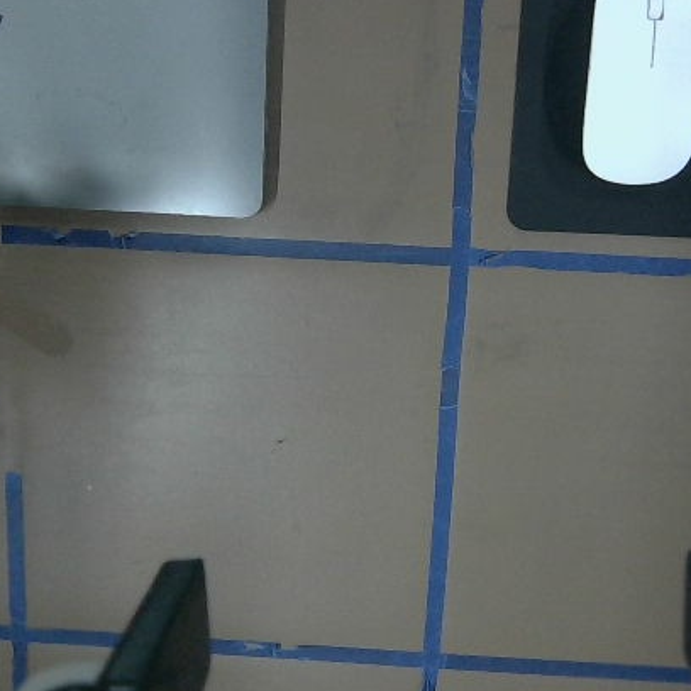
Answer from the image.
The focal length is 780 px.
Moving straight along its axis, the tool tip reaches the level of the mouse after 0.239 metres.
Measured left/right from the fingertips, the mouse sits 0.118 metres right.
